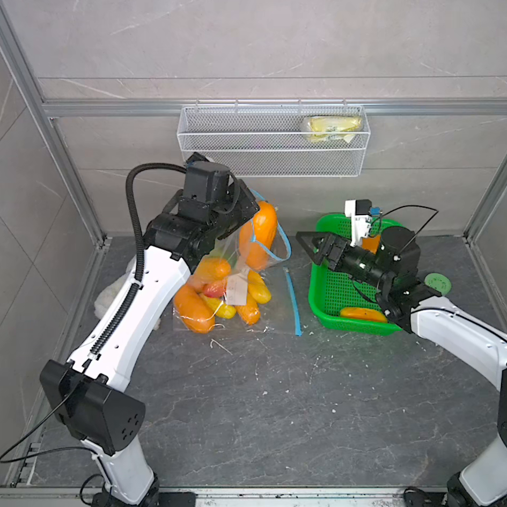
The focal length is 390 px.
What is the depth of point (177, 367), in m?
0.953
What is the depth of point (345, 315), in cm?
99.2
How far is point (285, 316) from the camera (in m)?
0.976
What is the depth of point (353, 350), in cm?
98.2
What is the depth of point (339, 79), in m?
0.907
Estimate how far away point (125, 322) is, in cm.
47.4
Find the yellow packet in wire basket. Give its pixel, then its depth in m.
(315, 123), 0.873 m
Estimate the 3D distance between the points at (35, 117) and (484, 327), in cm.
103.7
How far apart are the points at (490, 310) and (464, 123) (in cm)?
49.8
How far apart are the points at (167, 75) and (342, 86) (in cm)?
40.3
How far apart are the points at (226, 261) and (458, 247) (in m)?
0.772
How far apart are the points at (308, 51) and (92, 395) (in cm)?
79.6
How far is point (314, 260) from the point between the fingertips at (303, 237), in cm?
9.2
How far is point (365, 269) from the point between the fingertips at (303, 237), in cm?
14.9
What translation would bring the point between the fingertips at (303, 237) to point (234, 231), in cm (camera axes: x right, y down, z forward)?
-13.4, -0.3, -10.2
